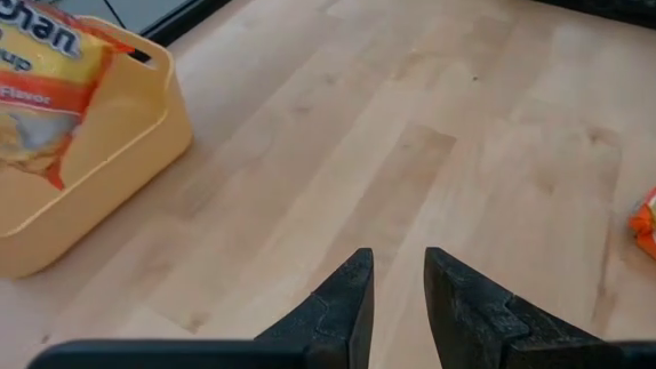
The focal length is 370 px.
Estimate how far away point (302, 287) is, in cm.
26.3
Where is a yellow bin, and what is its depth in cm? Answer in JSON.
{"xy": [47, 207], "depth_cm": 24.0}
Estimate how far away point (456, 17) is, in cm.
45.5
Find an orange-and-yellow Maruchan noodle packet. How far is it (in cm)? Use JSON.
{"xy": [57, 53], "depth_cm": 22.3}
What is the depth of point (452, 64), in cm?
40.3
